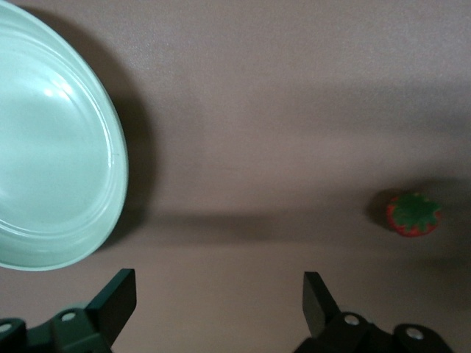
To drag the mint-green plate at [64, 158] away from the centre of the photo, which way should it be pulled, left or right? left
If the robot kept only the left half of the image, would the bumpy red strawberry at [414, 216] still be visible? no
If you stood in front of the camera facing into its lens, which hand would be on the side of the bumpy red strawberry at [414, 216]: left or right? left
